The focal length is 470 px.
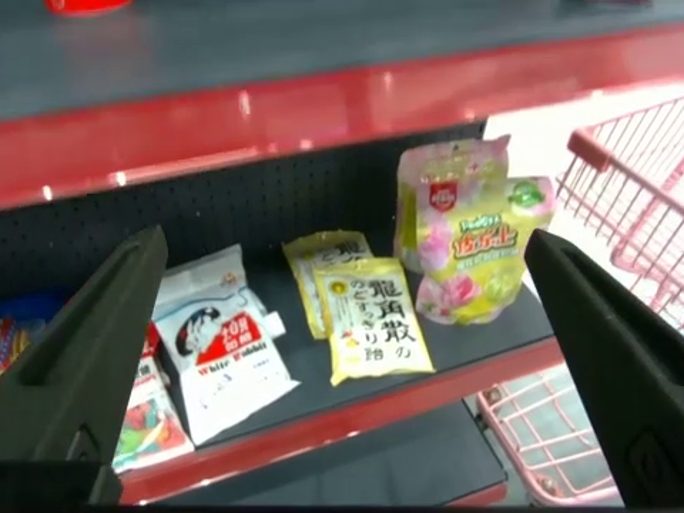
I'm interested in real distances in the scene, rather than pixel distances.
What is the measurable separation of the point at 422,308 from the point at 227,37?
1.502ft

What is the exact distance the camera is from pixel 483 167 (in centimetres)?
65.1

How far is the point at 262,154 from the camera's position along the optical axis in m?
0.265

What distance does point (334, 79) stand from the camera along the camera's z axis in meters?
0.267

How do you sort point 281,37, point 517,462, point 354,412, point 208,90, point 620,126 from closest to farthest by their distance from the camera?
point 208,90 → point 281,37 → point 354,412 → point 620,126 → point 517,462

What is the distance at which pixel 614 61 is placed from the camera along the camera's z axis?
1.072ft

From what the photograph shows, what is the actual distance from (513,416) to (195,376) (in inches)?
28.60

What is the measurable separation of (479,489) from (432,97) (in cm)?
82.7

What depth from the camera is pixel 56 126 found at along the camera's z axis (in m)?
0.229

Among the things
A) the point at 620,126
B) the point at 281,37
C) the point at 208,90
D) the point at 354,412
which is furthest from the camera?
the point at 620,126

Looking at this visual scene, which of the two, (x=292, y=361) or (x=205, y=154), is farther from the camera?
(x=292, y=361)

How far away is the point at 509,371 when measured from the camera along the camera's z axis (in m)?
0.640

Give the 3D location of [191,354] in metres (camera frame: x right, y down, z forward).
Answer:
(-0.183, 0.119, 0.556)

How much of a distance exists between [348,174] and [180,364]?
1.189 ft

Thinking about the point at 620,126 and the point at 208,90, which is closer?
the point at 208,90

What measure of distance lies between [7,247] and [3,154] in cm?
43.9

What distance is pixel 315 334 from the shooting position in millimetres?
628

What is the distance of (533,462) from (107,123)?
1.008m

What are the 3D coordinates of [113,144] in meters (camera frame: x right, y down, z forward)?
(-0.121, -0.059, 0.240)

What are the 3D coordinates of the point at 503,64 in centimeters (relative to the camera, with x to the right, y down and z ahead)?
(10.0, -11.9, 29.9)

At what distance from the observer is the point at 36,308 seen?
60.7 centimetres

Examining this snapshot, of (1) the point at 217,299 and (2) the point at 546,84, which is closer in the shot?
(2) the point at 546,84

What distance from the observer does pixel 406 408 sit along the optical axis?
60.1 cm
